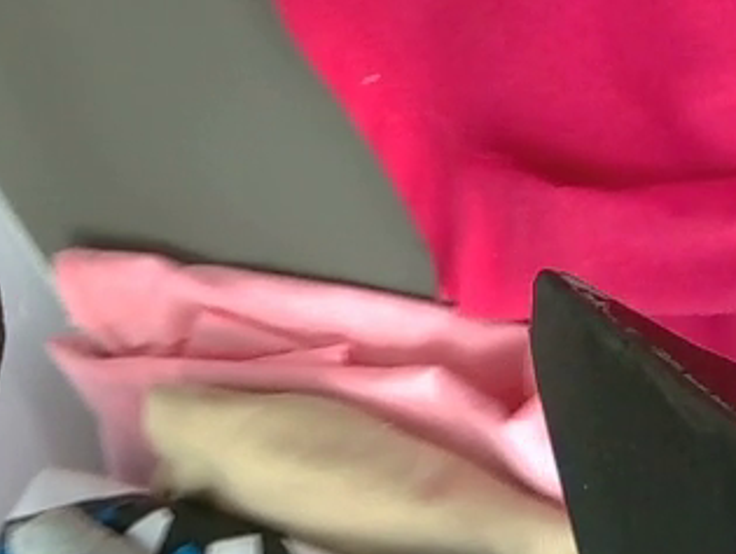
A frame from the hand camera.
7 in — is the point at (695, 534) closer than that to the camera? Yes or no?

Yes.

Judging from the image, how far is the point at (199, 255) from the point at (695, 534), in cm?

Approximately 24.6 cm.

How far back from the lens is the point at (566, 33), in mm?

Approximately 228 mm.

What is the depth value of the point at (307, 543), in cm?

Approximately 29.3 cm.

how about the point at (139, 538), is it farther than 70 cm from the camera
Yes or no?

No.

